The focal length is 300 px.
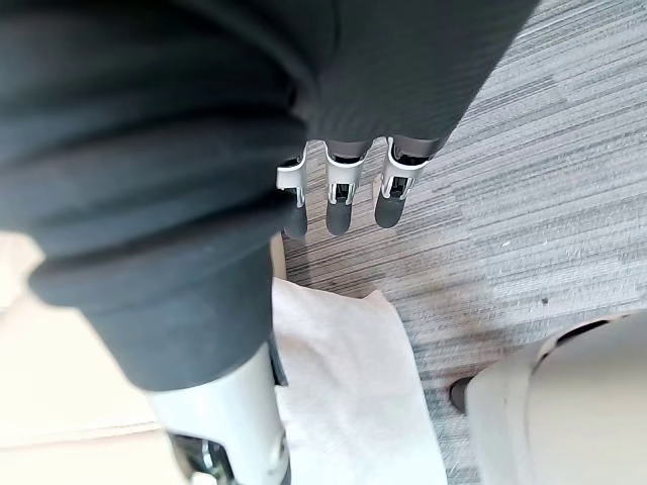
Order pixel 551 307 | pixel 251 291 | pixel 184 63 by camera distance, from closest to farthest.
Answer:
pixel 184 63, pixel 251 291, pixel 551 307

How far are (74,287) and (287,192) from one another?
0.043 m

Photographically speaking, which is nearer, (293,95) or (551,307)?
(293,95)

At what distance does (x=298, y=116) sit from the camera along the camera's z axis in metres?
0.063

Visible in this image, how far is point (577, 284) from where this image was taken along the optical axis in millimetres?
503

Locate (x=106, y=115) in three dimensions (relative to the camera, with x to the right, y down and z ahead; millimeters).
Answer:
(-28, -19, 41)

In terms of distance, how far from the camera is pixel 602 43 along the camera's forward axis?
1.976 feet

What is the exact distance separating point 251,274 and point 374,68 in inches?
1.93

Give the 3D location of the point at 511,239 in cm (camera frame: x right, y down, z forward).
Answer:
(36.1, -2.8, 56.3)

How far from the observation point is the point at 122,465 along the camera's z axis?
0.305 m

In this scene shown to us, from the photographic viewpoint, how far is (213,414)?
0.068 metres

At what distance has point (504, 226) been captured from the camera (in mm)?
574

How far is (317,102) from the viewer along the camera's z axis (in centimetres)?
6.7

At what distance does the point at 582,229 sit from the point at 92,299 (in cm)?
69.0

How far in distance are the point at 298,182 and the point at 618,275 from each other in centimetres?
60.9

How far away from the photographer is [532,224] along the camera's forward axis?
1.834 ft

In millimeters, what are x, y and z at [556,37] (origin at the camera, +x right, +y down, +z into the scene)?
(525, -472, 652)

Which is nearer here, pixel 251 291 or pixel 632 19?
pixel 251 291

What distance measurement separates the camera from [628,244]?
49.2cm

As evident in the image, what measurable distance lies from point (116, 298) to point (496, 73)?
2.883ft

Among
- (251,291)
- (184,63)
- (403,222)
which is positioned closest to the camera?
(184,63)

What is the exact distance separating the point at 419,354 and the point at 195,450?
551 millimetres

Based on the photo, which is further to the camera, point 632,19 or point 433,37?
point 632,19
